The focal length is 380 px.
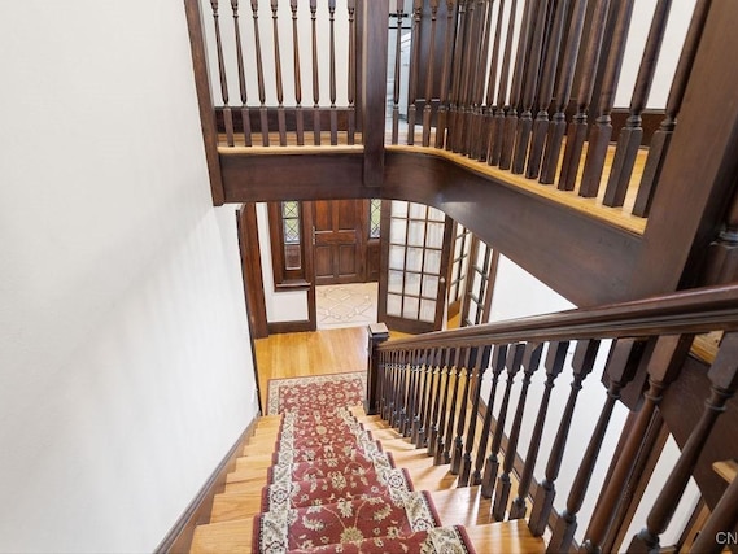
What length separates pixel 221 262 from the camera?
2.40 meters

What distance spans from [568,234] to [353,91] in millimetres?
1566

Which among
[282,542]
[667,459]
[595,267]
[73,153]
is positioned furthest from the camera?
[667,459]

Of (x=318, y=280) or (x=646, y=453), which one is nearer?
(x=646, y=453)

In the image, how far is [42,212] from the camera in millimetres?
815

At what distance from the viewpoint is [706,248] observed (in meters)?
0.78

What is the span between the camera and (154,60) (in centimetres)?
142

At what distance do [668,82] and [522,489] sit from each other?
226 centimetres

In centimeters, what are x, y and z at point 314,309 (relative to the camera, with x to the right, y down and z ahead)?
(-77, 45, 531)

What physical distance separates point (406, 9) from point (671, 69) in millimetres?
4054

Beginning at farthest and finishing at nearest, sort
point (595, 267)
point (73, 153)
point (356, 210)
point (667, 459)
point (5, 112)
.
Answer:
point (356, 210), point (667, 459), point (595, 267), point (73, 153), point (5, 112)

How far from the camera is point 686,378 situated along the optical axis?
2.48 ft

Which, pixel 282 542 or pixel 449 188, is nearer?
pixel 282 542

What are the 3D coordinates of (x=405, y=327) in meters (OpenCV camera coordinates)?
(0.48, 0.69, 5.23)

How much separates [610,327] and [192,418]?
1.74 meters

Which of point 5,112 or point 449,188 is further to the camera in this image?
point 449,188

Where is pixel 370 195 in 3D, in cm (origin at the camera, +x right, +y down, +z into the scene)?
(0, -52, 244)

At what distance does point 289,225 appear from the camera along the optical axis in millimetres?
5253

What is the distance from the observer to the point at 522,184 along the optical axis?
4.42 feet

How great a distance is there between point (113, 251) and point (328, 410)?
335 cm

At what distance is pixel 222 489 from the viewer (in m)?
2.04

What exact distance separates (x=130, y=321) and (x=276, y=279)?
3.96m

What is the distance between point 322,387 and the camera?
444 cm
